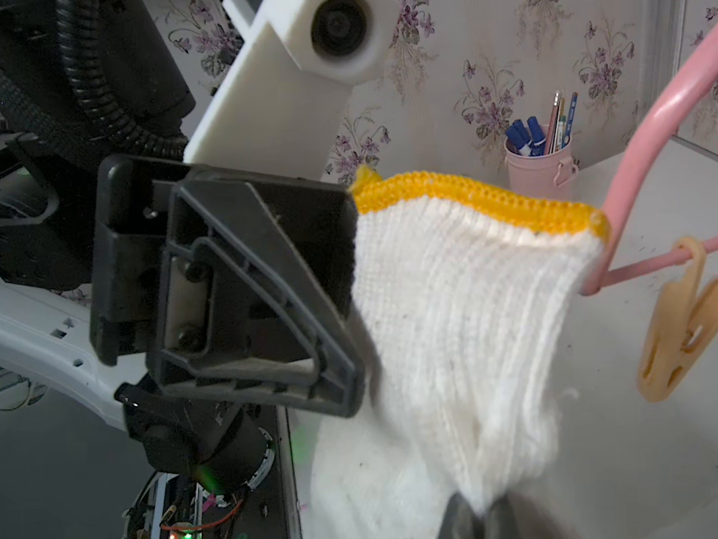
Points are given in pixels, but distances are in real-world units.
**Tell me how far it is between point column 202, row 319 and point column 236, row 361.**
0.7 inches

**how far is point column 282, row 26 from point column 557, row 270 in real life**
4.5 inches

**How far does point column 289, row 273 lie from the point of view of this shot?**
5.2 inches

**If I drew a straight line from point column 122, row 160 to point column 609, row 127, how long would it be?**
32.2 inches

